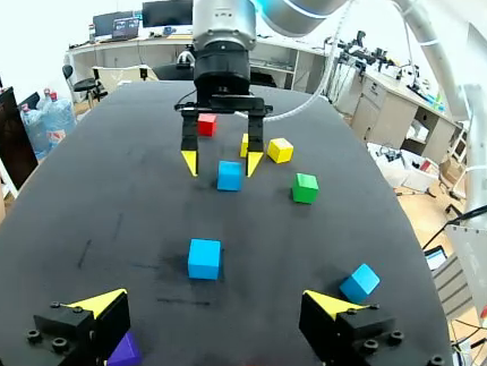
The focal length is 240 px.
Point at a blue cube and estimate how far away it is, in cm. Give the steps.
Location: (204, 257)
Edges: (204, 239), (204, 279)
Size in pixels = 279 - 239 = 40 px
True size ≈ 4.1 cm
Distance from the camera = focal length * true size / size in pixels = 240 * 4.1 / 40 = 24.6 cm
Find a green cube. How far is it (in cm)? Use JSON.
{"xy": [305, 185], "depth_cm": 31.4}
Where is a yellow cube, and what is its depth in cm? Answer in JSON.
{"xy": [279, 147], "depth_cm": 37.6}
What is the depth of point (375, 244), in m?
0.284
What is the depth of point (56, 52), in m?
1.717
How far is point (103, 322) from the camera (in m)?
0.078
